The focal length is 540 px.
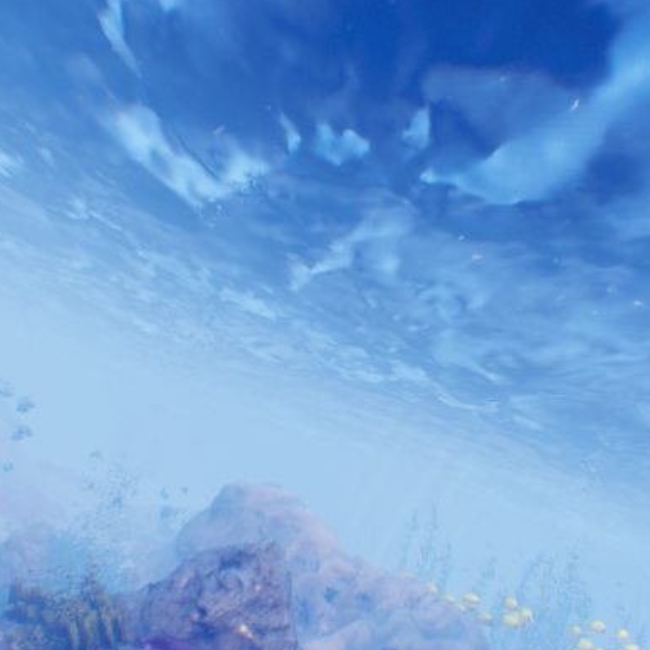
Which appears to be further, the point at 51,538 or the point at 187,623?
the point at 51,538

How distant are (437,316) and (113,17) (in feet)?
37.7

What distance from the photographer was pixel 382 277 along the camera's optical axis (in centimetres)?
1694

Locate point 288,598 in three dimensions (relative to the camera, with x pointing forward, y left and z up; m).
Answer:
(9.07, 0.65, -4.93)

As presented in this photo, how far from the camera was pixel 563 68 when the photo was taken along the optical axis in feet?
27.0

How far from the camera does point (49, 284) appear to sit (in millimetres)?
37291

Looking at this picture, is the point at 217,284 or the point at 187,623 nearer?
the point at 187,623

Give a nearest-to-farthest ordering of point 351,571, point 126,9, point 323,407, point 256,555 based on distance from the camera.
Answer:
point 256,555
point 126,9
point 351,571
point 323,407

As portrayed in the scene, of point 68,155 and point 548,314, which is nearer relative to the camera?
point 548,314

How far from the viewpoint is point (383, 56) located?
944cm

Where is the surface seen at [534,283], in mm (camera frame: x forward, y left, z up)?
(13705, -5430, 990)

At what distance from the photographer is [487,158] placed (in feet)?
34.5

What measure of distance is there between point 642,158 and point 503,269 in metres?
4.97

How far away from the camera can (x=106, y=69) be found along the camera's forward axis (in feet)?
42.5

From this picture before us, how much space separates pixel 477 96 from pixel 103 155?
11.6m

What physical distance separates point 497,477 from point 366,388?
1984 centimetres

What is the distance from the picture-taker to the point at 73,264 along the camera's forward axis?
30.0 metres

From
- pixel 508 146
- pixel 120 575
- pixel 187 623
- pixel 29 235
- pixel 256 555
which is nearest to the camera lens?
pixel 187 623

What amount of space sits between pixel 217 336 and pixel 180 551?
16.1 m

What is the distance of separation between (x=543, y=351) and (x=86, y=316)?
120 feet

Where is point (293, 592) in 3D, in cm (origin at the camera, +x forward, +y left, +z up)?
(1552, 95, -822)

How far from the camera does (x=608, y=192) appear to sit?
32.7ft

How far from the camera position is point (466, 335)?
1845 cm
